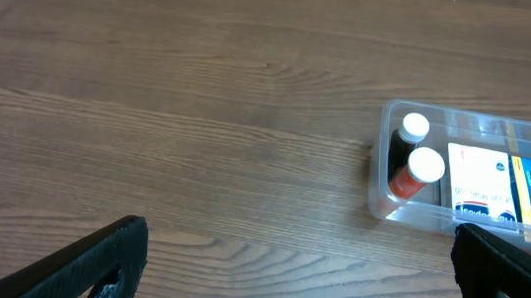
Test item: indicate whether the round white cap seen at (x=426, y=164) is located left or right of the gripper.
right
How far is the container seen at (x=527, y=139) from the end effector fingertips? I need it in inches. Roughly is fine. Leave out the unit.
17
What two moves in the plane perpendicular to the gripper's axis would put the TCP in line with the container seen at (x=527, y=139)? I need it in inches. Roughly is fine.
11 right; 5 down
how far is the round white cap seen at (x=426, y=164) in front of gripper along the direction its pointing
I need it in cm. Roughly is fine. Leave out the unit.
18
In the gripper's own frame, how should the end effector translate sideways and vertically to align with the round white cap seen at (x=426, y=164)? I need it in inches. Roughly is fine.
5 right; 4 down
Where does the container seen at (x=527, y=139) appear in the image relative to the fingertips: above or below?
above
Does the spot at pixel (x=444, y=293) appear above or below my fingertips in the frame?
below
